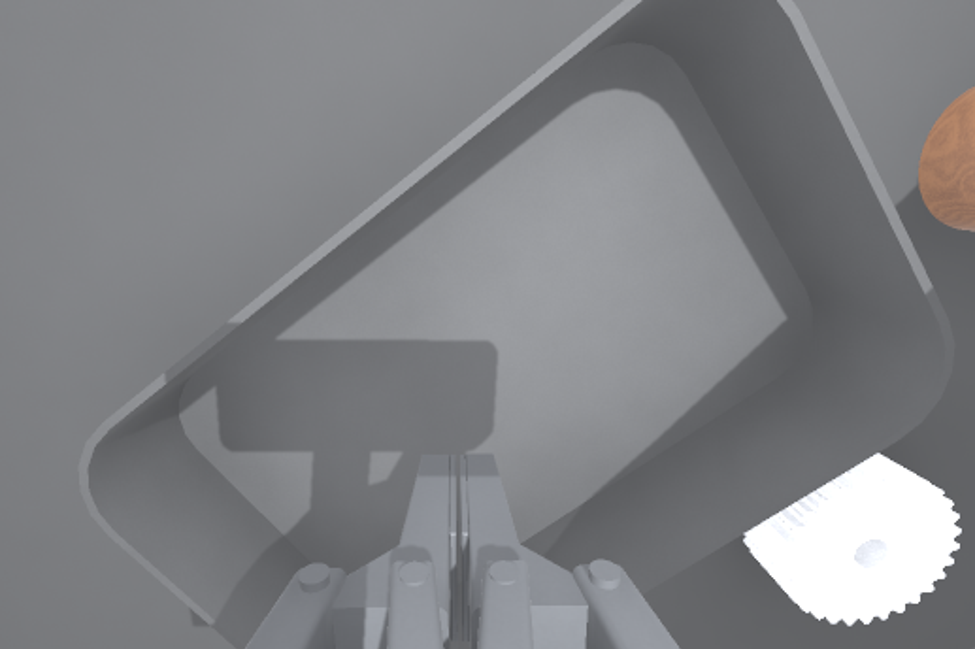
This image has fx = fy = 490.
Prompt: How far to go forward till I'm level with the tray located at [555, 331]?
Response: 4.0 cm forward.

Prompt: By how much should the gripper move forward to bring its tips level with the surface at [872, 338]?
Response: The surface at [872, 338]: 2.1 cm.

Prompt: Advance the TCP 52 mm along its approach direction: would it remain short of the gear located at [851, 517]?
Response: No

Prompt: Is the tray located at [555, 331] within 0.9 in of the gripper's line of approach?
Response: No

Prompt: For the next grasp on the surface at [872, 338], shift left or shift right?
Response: Right, as far as I can tell.

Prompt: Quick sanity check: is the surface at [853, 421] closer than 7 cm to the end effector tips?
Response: No

